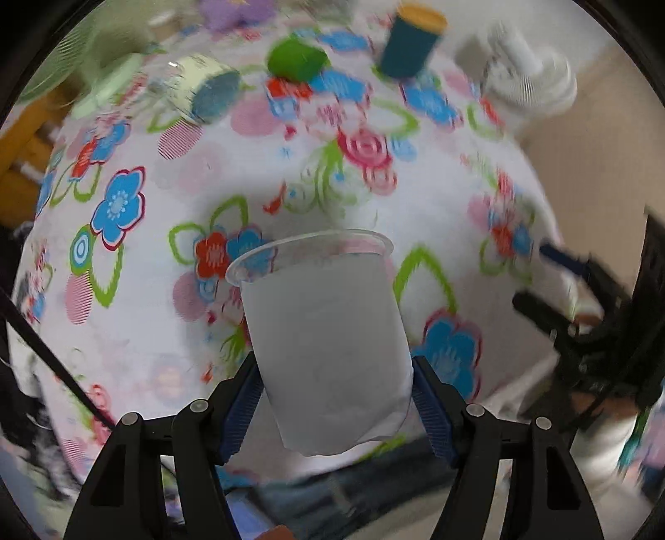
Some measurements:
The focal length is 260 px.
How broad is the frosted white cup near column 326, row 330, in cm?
6.0

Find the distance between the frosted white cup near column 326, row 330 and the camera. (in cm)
8.9

